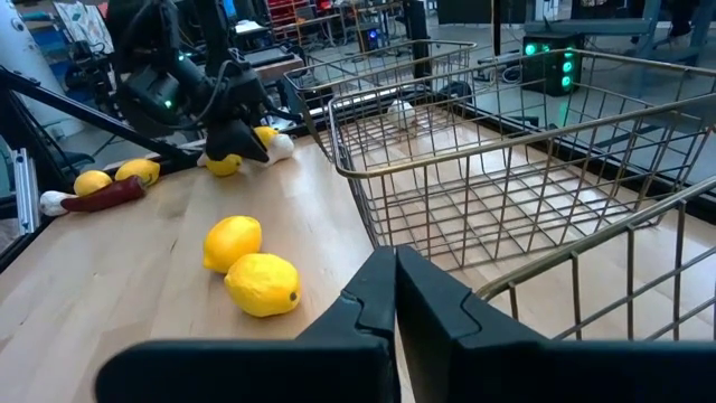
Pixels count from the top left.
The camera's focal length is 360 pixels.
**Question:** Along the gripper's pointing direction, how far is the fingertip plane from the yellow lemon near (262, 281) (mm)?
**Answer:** The remaining forward travel before the fingers are even with the yellow lemon near (262, 281) is 150 millimeters.

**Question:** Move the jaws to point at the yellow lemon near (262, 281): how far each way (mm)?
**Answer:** Relative to where the gripper currently aims, the yellow lemon near (262, 281) lies 85 millimeters to the left and 104 millimeters down.

